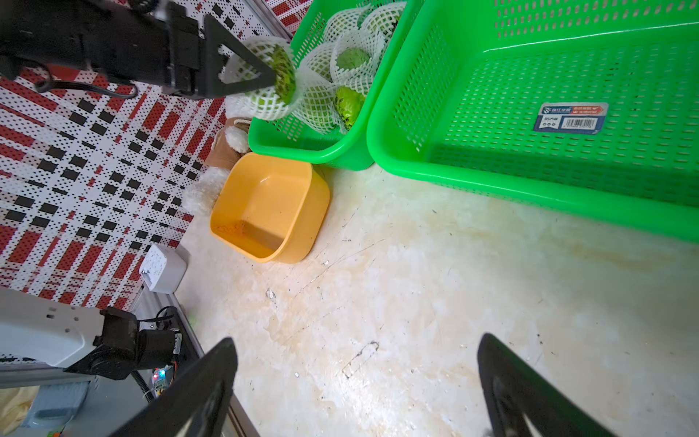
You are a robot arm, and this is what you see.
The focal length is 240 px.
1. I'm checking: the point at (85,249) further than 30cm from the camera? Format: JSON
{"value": true}
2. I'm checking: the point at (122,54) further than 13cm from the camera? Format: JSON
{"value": true}
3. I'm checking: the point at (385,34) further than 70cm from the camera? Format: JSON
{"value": false}
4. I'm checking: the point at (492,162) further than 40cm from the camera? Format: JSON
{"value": false}
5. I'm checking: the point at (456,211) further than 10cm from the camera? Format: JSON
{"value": true}
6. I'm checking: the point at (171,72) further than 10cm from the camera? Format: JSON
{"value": true}
